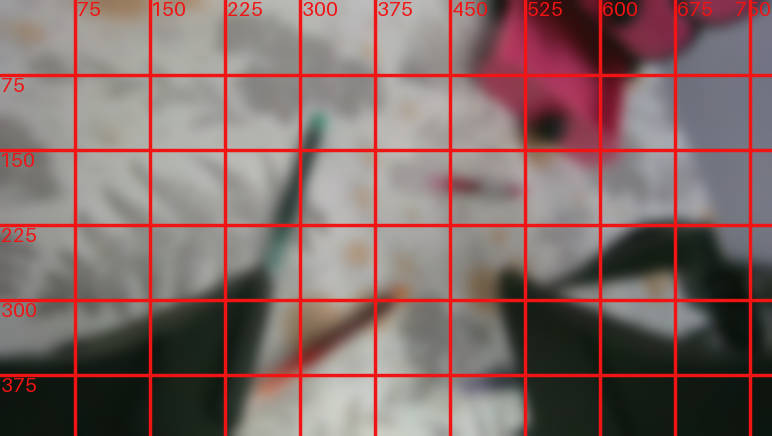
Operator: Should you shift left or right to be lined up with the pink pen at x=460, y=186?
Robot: Right.
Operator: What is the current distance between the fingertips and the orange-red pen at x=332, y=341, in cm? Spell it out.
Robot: Eleven centimetres.
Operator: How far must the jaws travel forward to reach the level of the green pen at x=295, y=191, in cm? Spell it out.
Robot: Nine centimetres.
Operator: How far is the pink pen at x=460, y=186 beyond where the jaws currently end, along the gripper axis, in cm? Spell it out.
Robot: Fifteen centimetres.
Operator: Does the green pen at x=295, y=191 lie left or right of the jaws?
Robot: Left.
